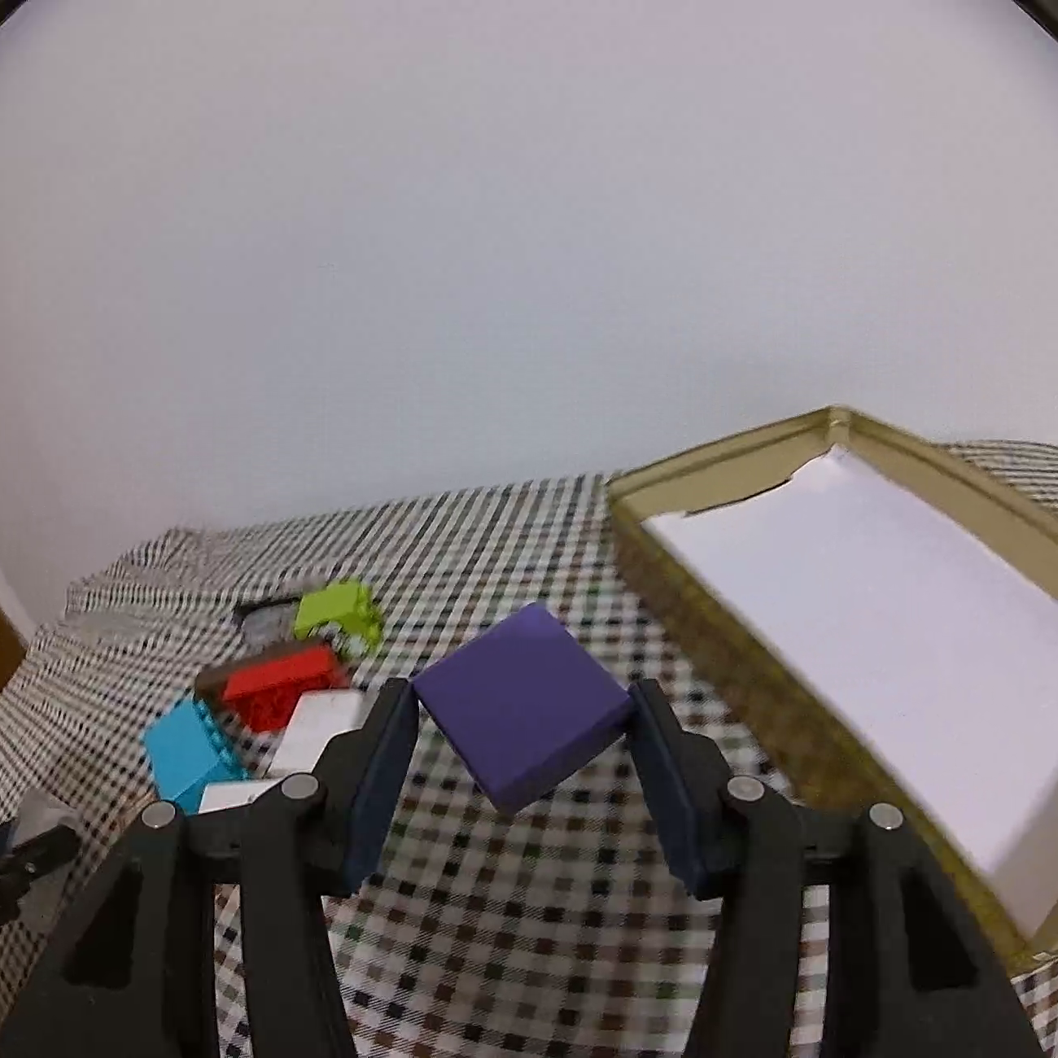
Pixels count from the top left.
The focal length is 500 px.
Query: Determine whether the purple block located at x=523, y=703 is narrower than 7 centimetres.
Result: Yes
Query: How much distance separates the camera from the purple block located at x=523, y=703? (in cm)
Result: Roughly 10.7 centimetres
